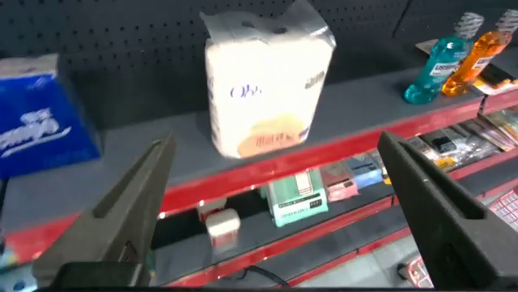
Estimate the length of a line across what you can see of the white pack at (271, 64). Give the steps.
Actual size: about 17.8 cm
Edge pixels: (267, 18), (279, 148)
Apparent size = sqrt((279 - 267)^2 + (148 - 18)^2) = 131 px
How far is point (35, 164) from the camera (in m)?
0.343
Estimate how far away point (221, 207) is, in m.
0.717
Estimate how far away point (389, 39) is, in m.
0.730
